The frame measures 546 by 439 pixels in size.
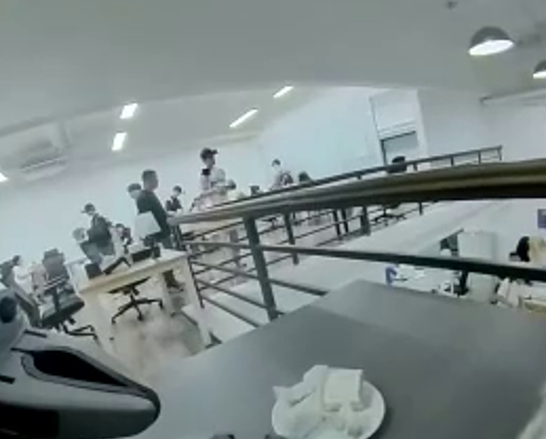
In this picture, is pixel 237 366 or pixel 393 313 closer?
pixel 237 366

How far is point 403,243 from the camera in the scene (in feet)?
12.792

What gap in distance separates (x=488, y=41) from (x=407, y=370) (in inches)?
165.61

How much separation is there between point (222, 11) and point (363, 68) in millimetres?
2226

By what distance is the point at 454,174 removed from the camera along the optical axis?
69.6 centimetres

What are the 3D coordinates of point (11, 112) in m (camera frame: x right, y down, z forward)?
(-2.381, -1.109, 2.455)

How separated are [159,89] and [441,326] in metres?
3.520

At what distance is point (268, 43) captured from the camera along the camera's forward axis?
3.501 meters

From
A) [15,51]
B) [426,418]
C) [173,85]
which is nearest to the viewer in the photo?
[426,418]

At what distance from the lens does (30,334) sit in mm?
182

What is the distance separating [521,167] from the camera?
0.567 meters

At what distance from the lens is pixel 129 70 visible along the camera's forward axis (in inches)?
116.51

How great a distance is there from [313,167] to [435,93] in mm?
2574

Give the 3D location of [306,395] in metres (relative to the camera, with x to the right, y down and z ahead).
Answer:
(0.052, 0.247, 0.406)

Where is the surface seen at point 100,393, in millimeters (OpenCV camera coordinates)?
(-102, 99, 152)

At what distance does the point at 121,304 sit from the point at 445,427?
4.187m

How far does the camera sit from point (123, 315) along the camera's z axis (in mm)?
3660

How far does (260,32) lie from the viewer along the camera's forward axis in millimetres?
3354

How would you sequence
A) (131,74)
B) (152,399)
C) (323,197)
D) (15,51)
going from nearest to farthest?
(152,399) → (323,197) → (15,51) → (131,74)

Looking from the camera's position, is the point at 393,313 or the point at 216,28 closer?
the point at 393,313

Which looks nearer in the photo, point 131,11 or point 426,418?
point 426,418

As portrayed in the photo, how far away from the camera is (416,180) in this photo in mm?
787

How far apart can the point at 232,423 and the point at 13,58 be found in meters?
3.387
